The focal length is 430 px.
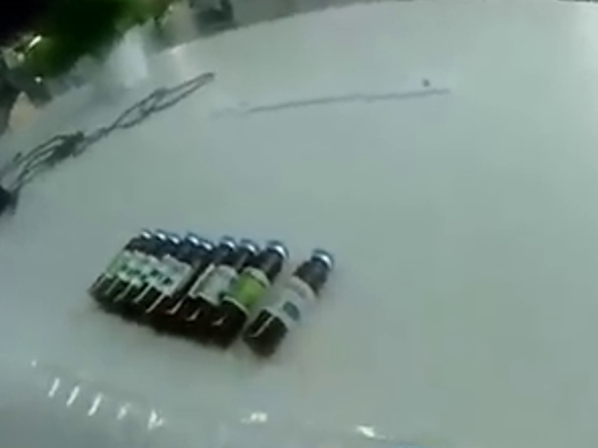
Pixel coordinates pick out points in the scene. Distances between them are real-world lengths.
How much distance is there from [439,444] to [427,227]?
0.455 ft

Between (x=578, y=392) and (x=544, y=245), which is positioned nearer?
(x=578, y=392)

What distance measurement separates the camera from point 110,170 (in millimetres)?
526

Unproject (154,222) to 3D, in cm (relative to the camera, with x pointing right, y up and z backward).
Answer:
(-12.9, 0.4, -36.6)

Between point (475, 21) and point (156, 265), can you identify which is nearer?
point (156, 265)

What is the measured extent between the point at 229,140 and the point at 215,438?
0.33 metres

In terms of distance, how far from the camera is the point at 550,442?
131mm

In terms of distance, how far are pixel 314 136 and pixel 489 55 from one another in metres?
0.27

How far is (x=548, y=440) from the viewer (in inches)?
5.19

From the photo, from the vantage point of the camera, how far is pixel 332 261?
0.799ft

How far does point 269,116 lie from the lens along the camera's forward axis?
1.561ft

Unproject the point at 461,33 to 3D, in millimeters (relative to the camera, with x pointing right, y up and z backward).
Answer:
(227, 304, -581)

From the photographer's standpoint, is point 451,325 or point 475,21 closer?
point 451,325

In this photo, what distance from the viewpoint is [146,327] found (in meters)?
0.26

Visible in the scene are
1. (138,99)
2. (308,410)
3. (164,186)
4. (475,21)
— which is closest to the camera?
(308,410)

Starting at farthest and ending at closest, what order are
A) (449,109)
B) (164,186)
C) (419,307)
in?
(164,186) > (449,109) > (419,307)

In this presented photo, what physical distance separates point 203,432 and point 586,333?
0.19 metres

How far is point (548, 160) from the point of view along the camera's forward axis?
273mm

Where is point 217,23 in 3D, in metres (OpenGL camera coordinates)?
(-1.059, 2.288, -4.492)

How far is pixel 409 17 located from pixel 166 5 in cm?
56.1

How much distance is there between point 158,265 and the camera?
284 millimetres

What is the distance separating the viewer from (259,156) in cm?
39.7

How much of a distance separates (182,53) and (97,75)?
0.26 meters
